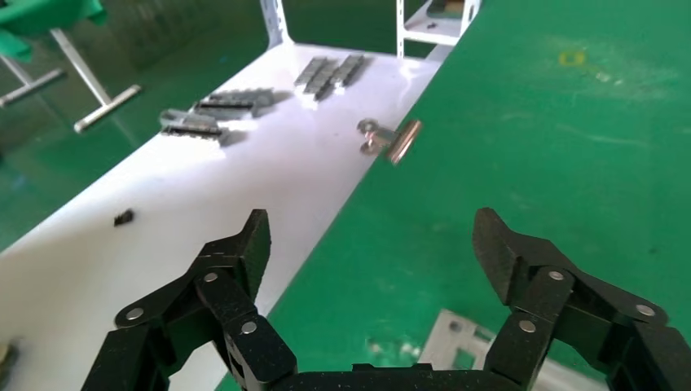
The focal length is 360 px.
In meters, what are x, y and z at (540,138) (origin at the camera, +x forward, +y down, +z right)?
(0.361, -0.063, 0.199)

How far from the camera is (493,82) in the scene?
0.433 metres

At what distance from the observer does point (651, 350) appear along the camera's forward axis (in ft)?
0.269

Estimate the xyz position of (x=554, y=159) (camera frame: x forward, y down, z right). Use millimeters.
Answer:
(339, -39, 200)

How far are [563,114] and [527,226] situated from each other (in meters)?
0.165

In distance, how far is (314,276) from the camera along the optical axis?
11.46 inches

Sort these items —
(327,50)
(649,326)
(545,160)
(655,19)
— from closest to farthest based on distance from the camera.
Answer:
(649,326), (545,160), (655,19), (327,50)

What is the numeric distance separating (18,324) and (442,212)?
1.463 ft

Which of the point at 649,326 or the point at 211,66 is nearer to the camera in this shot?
the point at 649,326

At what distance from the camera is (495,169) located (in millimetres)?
342

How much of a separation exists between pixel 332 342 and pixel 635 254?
0.778ft

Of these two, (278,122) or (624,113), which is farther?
(278,122)

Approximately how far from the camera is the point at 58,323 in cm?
36.0

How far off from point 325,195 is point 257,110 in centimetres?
25.3

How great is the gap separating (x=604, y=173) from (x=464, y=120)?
142mm

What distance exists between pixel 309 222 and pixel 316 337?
174 millimetres

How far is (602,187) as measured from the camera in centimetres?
31.0

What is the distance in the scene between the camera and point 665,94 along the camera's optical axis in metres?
0.378

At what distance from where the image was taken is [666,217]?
284 millimetres

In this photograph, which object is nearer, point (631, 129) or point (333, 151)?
point (631, 129)

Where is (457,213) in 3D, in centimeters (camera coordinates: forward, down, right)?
(31.3, 1.2, 9.8)

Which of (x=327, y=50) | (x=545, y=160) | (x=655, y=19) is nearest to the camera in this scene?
(x=545, y=160)

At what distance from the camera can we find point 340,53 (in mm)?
715
